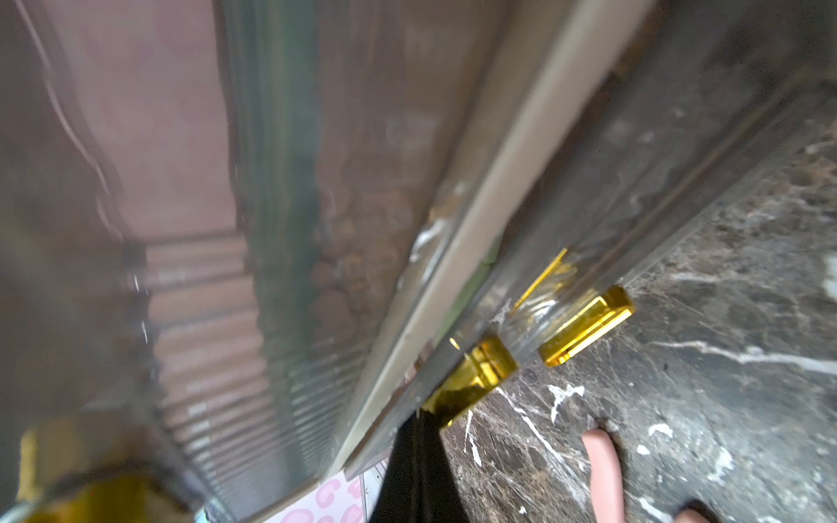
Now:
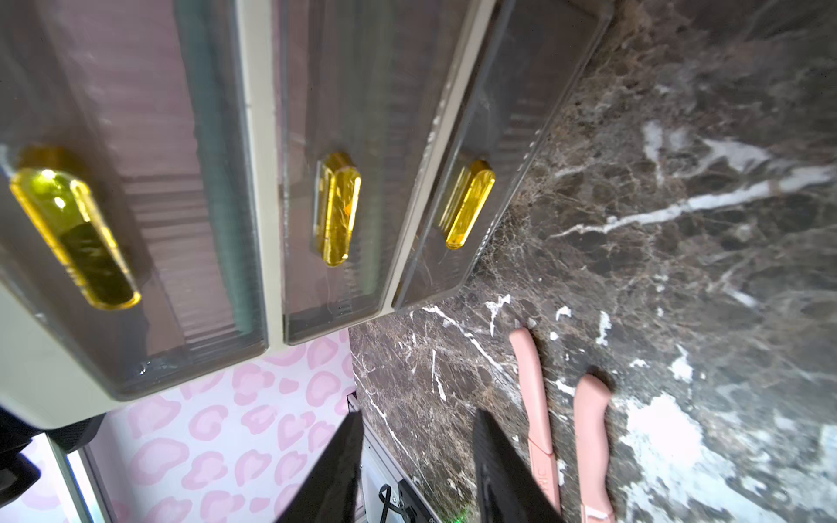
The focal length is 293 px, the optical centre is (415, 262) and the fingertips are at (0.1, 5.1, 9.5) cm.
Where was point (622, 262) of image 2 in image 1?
[763, 403]
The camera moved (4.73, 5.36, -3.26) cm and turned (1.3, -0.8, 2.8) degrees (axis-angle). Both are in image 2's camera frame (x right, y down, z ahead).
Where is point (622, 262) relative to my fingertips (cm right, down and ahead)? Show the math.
Same point in image 1: (763, 403)
Lens distortion: small
With the camera's turn undone = (763, 403) rotated by (-1.3, 0.8, -2.8) degrees = (784, 396)
Shift in x = 784 - 622 = 162 px
Pixels from centre = 784 - 415 = 369 px
Depth = (focal length * move right - pixels from centre * move ahead) / shift = (293 * 4.73 - 369 * (-3.26)) / 162 = (1385.89 - (-1202.94)) / 162 = 2588.83 / 162 = 16.0 cm
Right of the camera = (x - centre x) * depth / focal length = (622 - 415) * 16.0 / 293 = 11.3 cm
Down from the camera = (y - centre y) * depth / focal length = (262 - 262) * 16.0 / 293 = 0.0 cm
From the fingertips = (right, down, depth) - fingertips = (11.3, 0.0, 16.0) - (0.1, 5.1, 9.5) = (11.2, -5.1, 6.5) cm
Between the fingers? no
